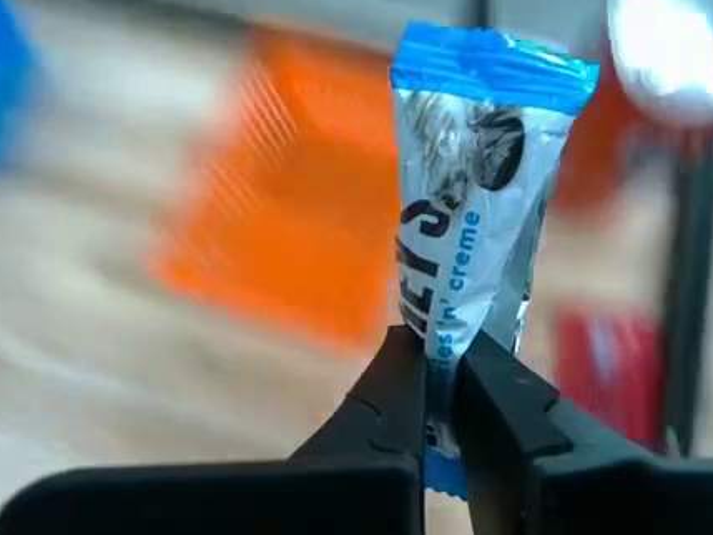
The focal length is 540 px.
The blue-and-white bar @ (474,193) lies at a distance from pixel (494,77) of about 2 cm.
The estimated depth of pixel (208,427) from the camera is 30 cm.
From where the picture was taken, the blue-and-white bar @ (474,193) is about 8 cm away.
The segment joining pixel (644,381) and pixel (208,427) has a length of 24 cm.
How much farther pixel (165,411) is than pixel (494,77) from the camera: 22 cm.
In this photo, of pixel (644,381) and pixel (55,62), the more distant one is pixel (55,62).
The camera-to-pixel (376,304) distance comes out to 31 cm.
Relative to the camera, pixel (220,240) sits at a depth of 33 cm.
